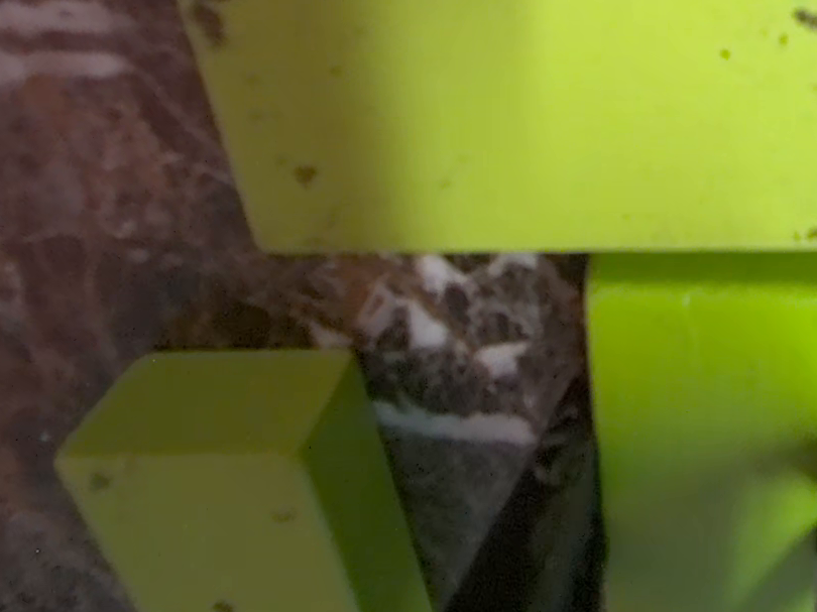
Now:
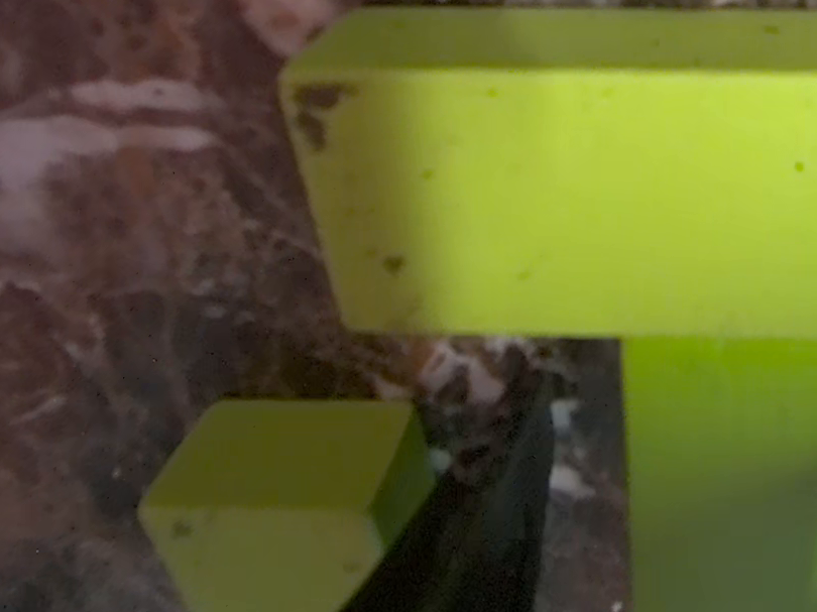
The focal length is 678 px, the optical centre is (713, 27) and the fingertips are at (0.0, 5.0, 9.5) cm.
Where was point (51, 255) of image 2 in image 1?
out of view
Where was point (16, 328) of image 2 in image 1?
out of view
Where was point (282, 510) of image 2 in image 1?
[208, 454]
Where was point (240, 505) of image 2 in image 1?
[161, 452]
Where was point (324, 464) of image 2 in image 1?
[251, 407]
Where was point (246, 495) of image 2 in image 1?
[171, 441]
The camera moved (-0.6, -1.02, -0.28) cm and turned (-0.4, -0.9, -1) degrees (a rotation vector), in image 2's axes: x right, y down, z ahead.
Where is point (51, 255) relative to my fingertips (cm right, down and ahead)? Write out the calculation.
Same point in image 1: out of view, so can't triangulate
Estimated depth ≈ 8.8 cm
Right of the camera ≈ -8.6 cm
Down from the camera ≈ 2.8 cm
Offset = (right, down, depth) - fingertips = (-8.6, 2.8, 8.8) - (0.0, 5.0, 9.5) = (-8.6, -2.2, -0.7) cm
Is that point where the fingertips would close? no
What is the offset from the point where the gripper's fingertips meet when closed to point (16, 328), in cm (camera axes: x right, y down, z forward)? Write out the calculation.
Same point in image 1: out of view, so can't triangulate
Estimated depth ≈ 9.3 cm
Right of the camera ≈ -9.6 cm
Down from the camera ≈ 3.9 cm
Offset = (right, down, depth) - fingertips = (-9.6, 3.9, 9.3) - (0.0, 5.0, 9.5) = (-9.6, -1.1, -0.2) cm
Is that point where the fingertips would close? no
